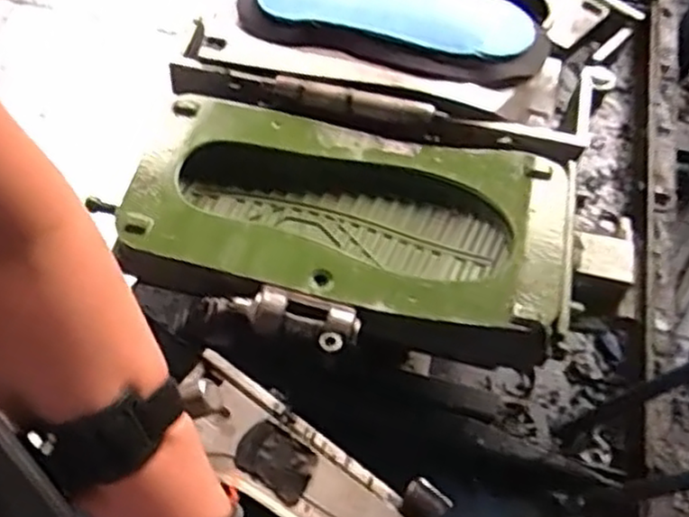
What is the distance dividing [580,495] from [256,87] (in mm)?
433

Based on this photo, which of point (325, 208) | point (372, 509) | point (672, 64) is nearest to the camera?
point (372, 509)

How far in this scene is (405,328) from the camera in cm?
55.4

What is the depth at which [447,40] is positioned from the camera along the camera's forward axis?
65.9 cm

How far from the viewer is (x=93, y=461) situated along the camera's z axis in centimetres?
32.0

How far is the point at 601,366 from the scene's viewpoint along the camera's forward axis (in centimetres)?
72.5

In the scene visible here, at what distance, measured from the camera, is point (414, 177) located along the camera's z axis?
0.622 metres

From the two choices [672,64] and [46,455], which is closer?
[46,455]

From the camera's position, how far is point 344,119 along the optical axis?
0.641 metres

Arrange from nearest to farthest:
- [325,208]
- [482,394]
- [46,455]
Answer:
[46,455] < [325,208] < [482,394]

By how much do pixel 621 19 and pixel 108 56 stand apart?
56.11 inches

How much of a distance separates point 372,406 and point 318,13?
361 millimetres

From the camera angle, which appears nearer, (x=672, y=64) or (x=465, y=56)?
(x=465, y=56)

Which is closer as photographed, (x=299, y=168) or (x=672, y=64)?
(x=299, y=168)

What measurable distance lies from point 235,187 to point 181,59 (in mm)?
146

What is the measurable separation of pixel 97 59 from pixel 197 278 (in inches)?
59.21

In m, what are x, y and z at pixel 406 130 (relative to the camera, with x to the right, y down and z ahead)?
(0.047, -0.108, 0.637)

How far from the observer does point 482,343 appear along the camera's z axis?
54.8 centimetres

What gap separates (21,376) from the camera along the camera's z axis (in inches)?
12.49

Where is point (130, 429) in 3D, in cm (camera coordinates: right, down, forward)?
(-10.1, 8.0, 32.4)

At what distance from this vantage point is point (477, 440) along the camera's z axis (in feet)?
2.107

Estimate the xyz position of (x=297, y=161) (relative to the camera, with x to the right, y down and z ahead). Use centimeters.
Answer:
(-4.4, -8.2, 61.9)

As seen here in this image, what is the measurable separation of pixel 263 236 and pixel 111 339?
9.77 inches
